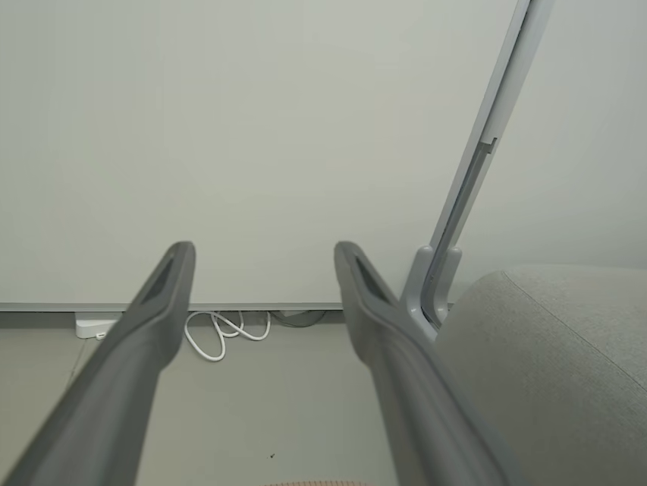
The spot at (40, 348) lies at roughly 26.0 in from the camera.
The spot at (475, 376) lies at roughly 23.7 in from the camera.
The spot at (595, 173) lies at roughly 36.3 in from the camera.
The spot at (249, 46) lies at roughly 22.4 in from the camera.
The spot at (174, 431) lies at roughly 23.4 in from the camera.
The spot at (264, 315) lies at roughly 35.9 in from the camera.
